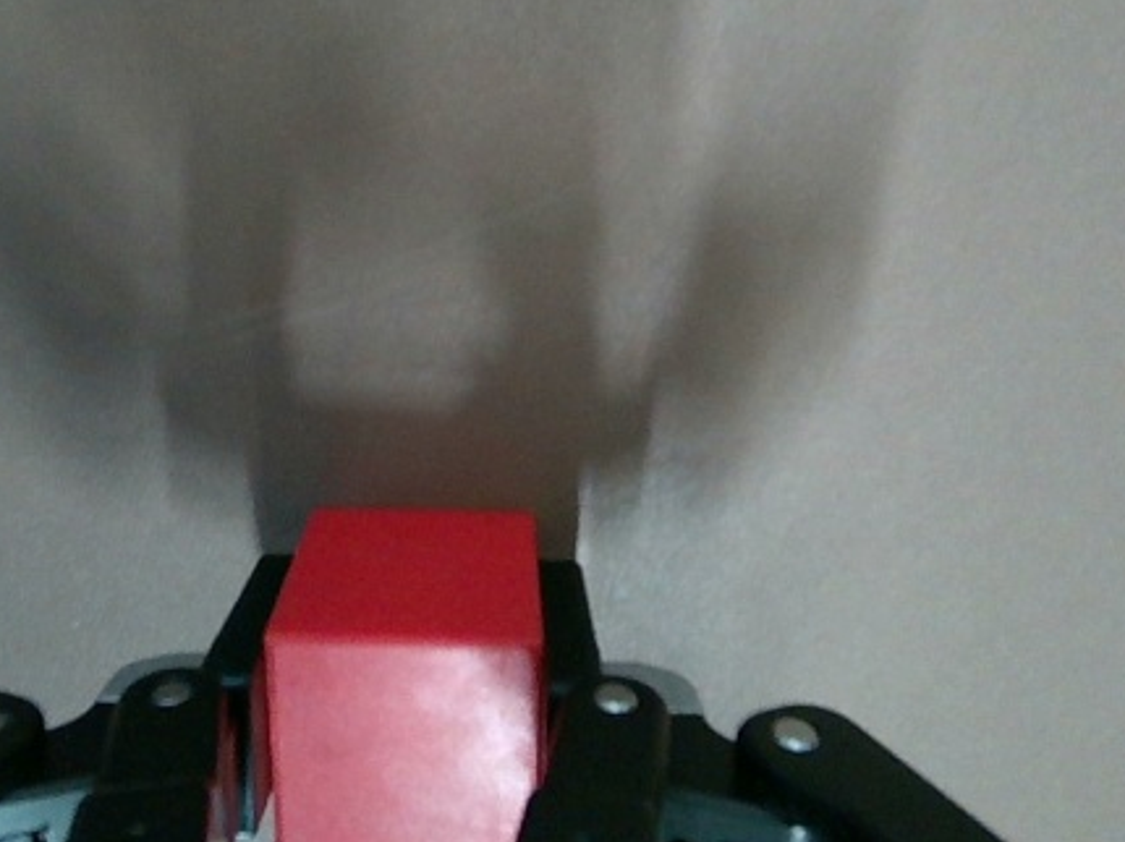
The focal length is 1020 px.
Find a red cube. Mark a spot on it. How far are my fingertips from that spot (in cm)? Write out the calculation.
Where the fingertips would meet: at (417, 661), depth ≈ 16.4 cm
Red cube: at (406, 626), depth ≈ 12.5 cm
Forward = object depth − fingertip depth = 12.5 − 16.4 = -3.9 cm
Right of the fingertips ≈ 0.1 cm
Down from the fingertips ≈ -1.9 cm
Straight-line distance = √(forward² + right² + down²) = √((-3.9)² + 0.1² + (-1.9)²) = 4.3 cm
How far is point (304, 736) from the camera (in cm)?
12.2
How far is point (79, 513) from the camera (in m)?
0.153
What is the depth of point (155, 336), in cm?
14.3
